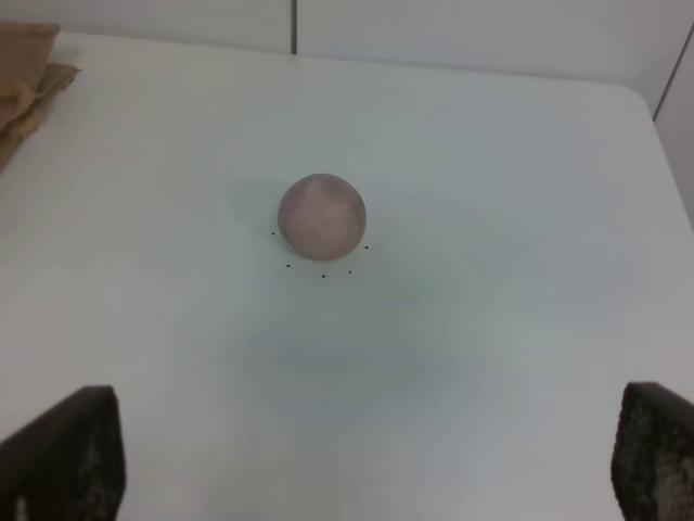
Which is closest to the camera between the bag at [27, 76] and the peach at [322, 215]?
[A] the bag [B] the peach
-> B
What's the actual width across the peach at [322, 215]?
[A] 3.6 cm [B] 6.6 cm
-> B
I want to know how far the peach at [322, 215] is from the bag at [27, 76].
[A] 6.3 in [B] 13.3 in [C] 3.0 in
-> B
